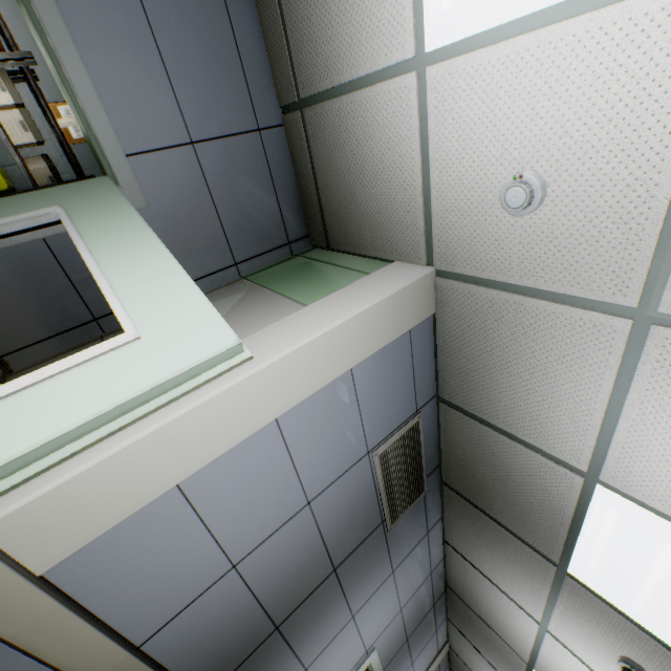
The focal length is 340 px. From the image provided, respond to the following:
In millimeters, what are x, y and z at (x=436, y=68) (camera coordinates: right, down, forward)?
(439, -1158, 1456)

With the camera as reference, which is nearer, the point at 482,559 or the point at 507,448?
the point at 507,448

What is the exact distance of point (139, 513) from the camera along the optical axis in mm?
1336

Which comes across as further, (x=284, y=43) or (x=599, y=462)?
(x=284, y=43)

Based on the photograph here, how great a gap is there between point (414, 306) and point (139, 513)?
165 centimetres

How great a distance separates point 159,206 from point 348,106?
1.30m

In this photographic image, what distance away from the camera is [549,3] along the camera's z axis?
1095mm

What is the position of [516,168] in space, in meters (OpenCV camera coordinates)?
(0.75, -0.69, 1.39)

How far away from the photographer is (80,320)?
6.74 ft

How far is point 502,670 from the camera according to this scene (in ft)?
12.8

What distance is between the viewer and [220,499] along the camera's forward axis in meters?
1.57

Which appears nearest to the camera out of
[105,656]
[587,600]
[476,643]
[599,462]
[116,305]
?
[116,305]

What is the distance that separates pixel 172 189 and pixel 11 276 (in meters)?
0.99

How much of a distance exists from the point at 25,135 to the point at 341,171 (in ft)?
13.7

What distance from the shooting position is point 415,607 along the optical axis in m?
3.71

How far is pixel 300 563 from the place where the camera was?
211 cm

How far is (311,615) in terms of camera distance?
2396 millimetres

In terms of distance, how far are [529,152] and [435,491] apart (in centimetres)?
277

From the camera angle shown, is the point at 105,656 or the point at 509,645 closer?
the point at 105,656

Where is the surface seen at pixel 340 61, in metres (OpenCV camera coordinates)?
(0.03, -1.49, 1.82)

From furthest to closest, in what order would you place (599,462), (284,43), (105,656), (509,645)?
(509,645) → (284,43) → (599,462) → (105,656)

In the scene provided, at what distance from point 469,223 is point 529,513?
78.5 inches

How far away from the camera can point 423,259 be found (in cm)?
200
